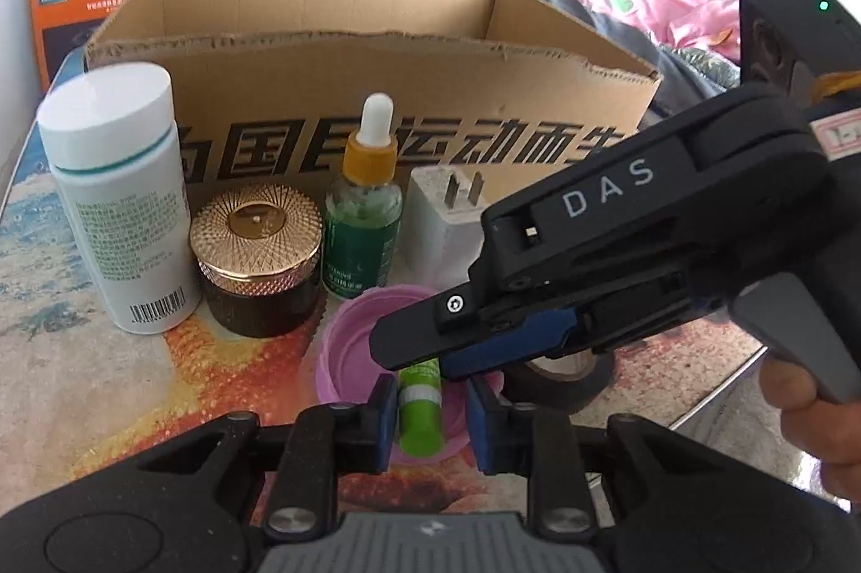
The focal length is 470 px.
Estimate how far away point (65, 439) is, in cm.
13.7
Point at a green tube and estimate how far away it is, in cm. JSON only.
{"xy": [421, 429], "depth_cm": 13.5}
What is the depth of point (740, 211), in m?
0.089
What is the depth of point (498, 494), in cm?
16.8
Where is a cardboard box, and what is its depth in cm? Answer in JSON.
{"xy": [272, 53], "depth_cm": 16.5}
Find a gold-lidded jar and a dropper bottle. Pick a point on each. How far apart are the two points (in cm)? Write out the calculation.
Gold-lidded jar: pixel (255, 238), depth ≈ 17.5 cm
Dropper bottle: pixel (363, 196), depth ≈ 18.1 cm
Gap in the image plane ≈ 4.6 cm
Depth gap = 18.1 - 17.5 = 0.6 cm
Distance = sqrt(gap in the image plane^2 + depth gap^2) = sqrt(4.6^2 + 0.6^2) = 4.6 cm
